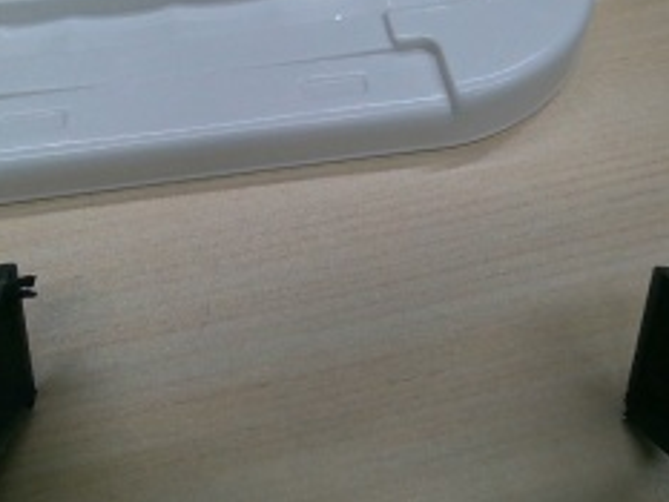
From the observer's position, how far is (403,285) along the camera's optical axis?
0.11m

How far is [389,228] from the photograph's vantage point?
0.375ft

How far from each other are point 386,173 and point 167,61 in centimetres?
4.7

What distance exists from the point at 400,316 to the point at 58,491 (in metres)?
0.06

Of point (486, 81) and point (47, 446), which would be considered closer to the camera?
point (47, 446)

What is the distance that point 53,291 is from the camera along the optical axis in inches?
4.08

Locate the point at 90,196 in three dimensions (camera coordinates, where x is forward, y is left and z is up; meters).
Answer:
(0.112, 0.045, 0.010)

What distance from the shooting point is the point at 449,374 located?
4.05 inches

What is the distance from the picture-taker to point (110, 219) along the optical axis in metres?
0.11

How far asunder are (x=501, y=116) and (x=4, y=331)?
93 mm

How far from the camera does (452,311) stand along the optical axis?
0.11 m

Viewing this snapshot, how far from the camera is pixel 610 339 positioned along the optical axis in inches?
4.25

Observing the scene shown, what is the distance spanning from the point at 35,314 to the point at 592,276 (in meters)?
0.10

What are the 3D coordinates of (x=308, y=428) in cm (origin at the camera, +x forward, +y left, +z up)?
(9.7, 0.4, -2.8)

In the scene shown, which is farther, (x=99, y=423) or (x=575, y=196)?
(x=575, y=196)

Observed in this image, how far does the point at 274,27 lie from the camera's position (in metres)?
0.12

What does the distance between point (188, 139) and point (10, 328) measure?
0.05 meters

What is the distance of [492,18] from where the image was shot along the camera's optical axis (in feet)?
0.41

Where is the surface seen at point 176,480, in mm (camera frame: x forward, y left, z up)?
(92, 24, -35)

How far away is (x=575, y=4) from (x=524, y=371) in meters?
0.07

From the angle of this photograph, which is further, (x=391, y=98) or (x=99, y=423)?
(x=391, y=98)
